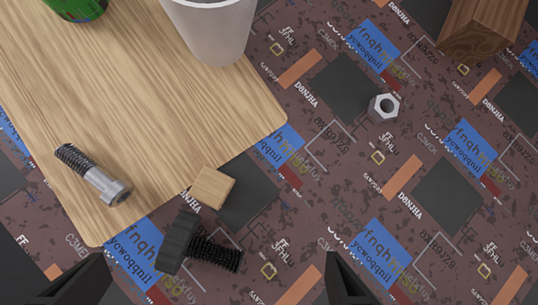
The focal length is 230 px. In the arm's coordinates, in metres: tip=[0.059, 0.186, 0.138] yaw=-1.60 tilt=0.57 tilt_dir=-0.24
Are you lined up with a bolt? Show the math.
Bolt: at (193, 247)
Where the gripper would land: (229, 225)
Gap right in the picture ≈ -0.027 m
Gap up in the picture ≈ -0.012 m
Picture right, in the arm's axes = (cos(yaw), sin(yaw)) = (cos(-1.60), sin(-1.60)) = (-0.029, -1.000)
Picture up, in the arm's axes = (-sin(yaw), cos(yaw)) = (1.000, -0.029)
Move = gap right × picture right + gap up × picture up = -0.027 × (-0.029, -1.000) + (-0.012) × (1.000, -0.029) = (-0.011, 0.027) m
New position = tip + move = (0.059, 0.186) + (-0.011, 0.027) = (0.048, 0.213) m
Distance to move = √((-0.011)² + 0.027²) = 0.029 m
Lined up (within 0.02 m)? 0.029 ≥ 0.02, so no
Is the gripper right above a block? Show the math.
Block: at (211, 187)
Where the gripper would land: (229, 225)
Gap right in the picture ≈ -0.013 m
Gap up in the picture ≈ 0.036 m
Picture right, in the arm's axes = (cos(yaw), sin(yaw)) = (cos(-1.60), sin(-1.60)) = (-0.029, -1.000)
Picture up, in the arm's axes = (-sin(yaw), cos(yaw)) = (1.000, -0.029)
Move = gap right × picture right + gap up × picture up = -0.013 × (-0.029, -1.000) + 0.036 × (1.000, -0.029) = (0.036, 0.012) m
New position = tip + move = (0.059, 0.186) + (0.036, 0.012) = (0.095, 0.198) m
Distance to move = √(0.036² + 0.012²) = 0.038 m
Lined up (within 0.02 m)? 0.038 ≥ 0.02, so no
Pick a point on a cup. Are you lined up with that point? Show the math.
Cup: at (212, 27)
Where the gripper would land: (229, 225)
Gap right in the picture ≈ -0.010 m
Gap up in the picture ≈ 0.148 m
Picture right, in the arm's axes = (cos(yaw), sin(yaw)) = (cos(-1.60), sin(-1.60)) = (-0.029, -1.000)
Picture up, in the arm's axes = (-sin(yaw), cos(yaw)) = (1.000, -0.029)
Move = gap right × picture right + gap up × picture up = -0.010 × (-0.029, -1.000) + 0.148 × (1.000, -0.029) = (0.148, 0.006) m
New position = tip + move = (0.059, 0.186) + (0.148, 0.006) = (0.207, 0.192) m
Distance to move = √(0.148² + 0.006²) = 0.148 m
Lined up (within 0.02 m)? 0.148 ≥ 0.02, so no
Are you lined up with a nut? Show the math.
Nut: at (388, 105)
Where the gripper would land: (229, 225)
Gap right in the picture ≈ 0.168 m
Gap up in the picture ≈ 0.122 m
Picture right, in the arm's axes = (cos(yaw), sin(yaw)) = (cos(-1.60), sin(-1.60)) = (-0.029, -1.000)
Picture up, in the arm's axes = (-sin(yaw), cos(yaw)) = (1.000, -0.029)
Move = gap right × picture right + gap up × picture up = 0.168 × (-0.029, -1.000) + 0.122 × (1.000, -0.029) = (0.117, -0.172) m
New position = tip + move = (0.059, 0.186) + (0.117, -0.172) = (0.176, 0.014) m
Distance to move = √(0.117² + (-0.172)²) = 0.208 m
Lined up (within 0.02 m)? 0.208 ≥ 0.02, so no
